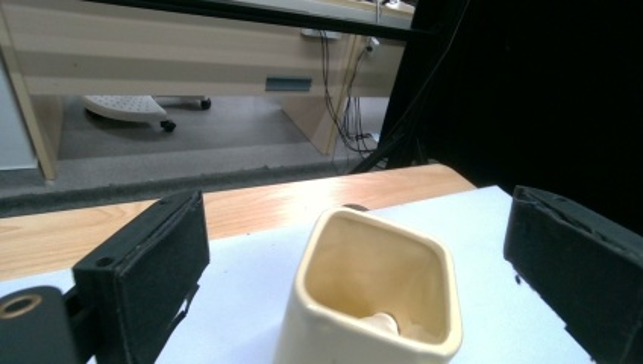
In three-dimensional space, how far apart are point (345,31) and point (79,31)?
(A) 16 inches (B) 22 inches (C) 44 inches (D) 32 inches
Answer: (D)
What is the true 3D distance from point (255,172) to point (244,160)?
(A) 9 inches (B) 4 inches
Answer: (B)
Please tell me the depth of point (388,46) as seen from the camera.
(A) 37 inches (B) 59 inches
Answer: (B)
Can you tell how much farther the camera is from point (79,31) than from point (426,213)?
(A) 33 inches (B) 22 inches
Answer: (B)
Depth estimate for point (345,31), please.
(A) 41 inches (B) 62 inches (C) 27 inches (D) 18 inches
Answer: (A)
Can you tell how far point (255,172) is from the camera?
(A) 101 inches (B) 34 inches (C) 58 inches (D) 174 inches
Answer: (C)
